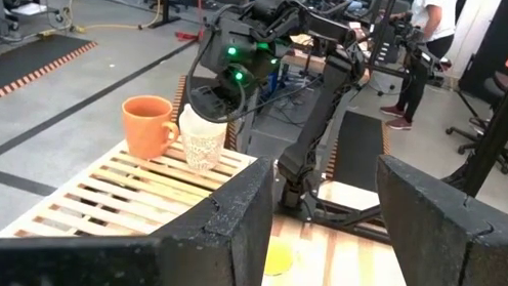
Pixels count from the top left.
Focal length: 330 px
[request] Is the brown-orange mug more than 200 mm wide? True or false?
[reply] false
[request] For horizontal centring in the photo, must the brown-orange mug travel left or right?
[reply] right
